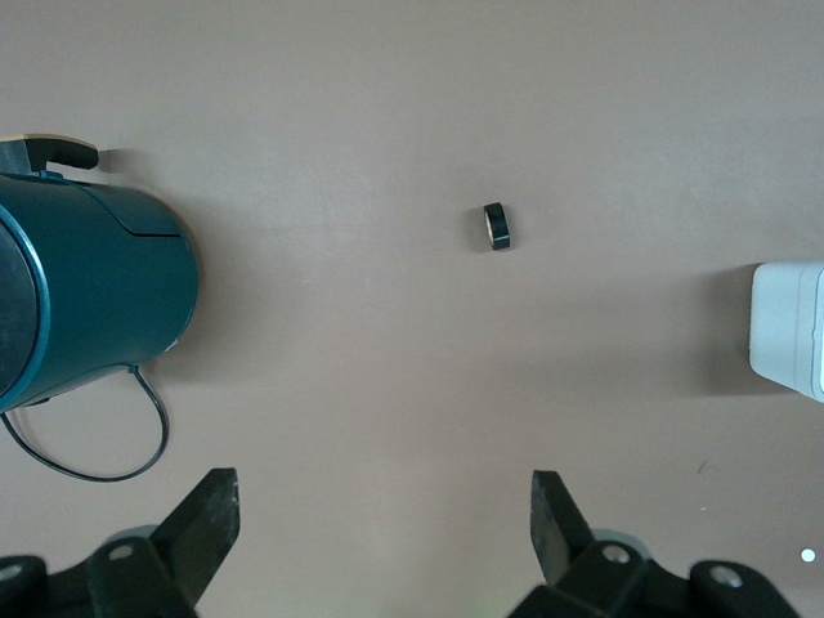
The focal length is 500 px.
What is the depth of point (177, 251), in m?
0.584
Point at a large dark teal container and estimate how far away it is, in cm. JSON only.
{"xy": [90, 303], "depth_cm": 43.6}
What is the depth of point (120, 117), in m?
0.613
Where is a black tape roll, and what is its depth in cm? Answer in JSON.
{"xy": [498, 225], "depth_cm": 57.7}
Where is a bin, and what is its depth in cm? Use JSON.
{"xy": [788, 328], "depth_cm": 53.8}
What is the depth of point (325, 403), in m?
0.652
